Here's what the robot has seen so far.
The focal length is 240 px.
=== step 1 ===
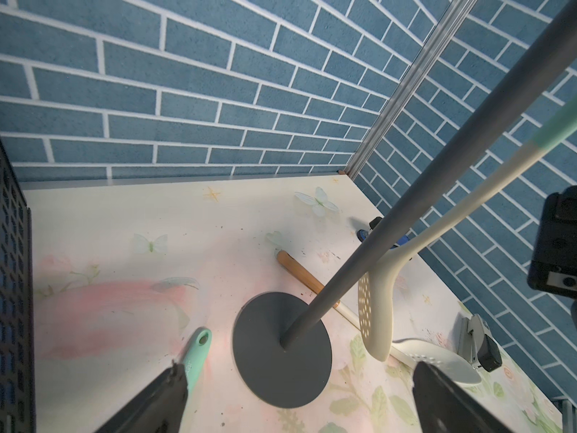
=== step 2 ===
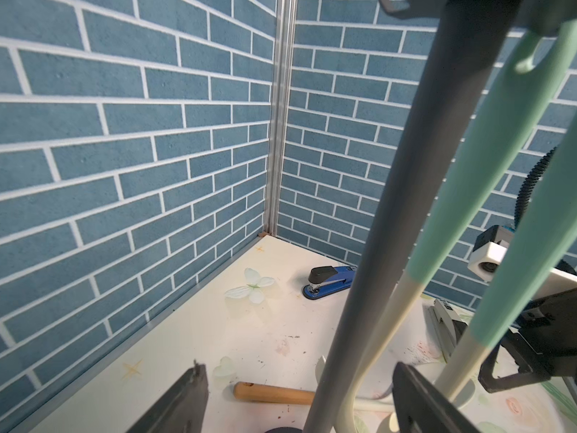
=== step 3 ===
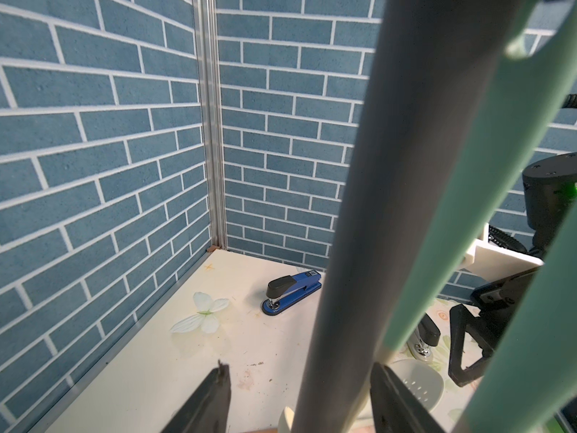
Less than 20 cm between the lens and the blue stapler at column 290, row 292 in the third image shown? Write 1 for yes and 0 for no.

0

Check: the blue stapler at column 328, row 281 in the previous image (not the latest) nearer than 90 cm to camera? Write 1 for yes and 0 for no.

1

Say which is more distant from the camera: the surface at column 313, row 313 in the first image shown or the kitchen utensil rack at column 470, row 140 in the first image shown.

surface at column 313, row 313 in the first image shown

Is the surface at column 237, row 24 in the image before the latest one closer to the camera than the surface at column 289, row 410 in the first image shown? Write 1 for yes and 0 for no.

0

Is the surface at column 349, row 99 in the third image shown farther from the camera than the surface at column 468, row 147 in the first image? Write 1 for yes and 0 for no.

1

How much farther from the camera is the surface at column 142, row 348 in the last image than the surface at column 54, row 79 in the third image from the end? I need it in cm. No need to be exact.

12

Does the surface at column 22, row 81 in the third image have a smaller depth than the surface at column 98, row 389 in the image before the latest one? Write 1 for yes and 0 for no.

1

